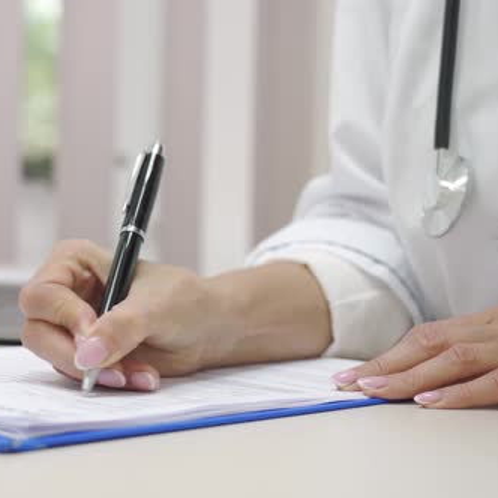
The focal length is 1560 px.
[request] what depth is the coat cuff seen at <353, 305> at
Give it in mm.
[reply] The coat cuff seen at <353, 305> sits about 988 millimeters away.
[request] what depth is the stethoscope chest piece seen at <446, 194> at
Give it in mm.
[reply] The stethoscope chest piece seen at <446, 194> sits about 941 millimeters away.
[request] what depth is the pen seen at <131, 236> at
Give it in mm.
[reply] The pen seen at <131, 236> sits about 868 millimeters away.
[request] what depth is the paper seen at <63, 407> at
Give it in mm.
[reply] The paper seen at <63, 407> sits about 740 millimeters away.
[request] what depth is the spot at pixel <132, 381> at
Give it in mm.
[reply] The spot at pixel <132, 381> sits about 802 millimeters away.
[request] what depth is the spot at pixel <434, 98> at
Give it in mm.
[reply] The spot at pixel <434, 98> sits about 970 millimeters away.
